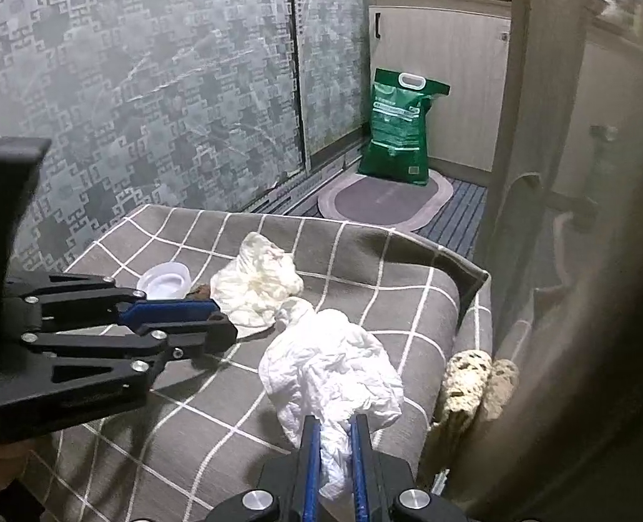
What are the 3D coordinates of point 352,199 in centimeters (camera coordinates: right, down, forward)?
(10.3, -20.9, 128.9)

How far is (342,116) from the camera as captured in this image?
1394 mm

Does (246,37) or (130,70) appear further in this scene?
(246,37)

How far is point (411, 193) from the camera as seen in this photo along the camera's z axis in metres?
1.32

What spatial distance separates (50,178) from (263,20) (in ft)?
2.08

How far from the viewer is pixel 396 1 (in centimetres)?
114.2

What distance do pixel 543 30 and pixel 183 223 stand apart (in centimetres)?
44.8

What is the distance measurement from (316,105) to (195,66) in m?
0.57

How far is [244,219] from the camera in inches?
11.37

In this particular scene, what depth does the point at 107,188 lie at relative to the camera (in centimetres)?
63.1

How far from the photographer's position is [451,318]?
0.21m

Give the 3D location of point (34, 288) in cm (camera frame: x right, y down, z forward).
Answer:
(-14.8, 0.7, 15.7)

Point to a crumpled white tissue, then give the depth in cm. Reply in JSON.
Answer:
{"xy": [330, 377], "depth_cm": 12.3}

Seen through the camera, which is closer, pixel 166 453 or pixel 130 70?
pixel 166 453

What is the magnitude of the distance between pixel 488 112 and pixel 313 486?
4.599 ft

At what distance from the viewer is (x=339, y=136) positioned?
1422mm

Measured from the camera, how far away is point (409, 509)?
67 mm

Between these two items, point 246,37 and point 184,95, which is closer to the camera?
point 184,95
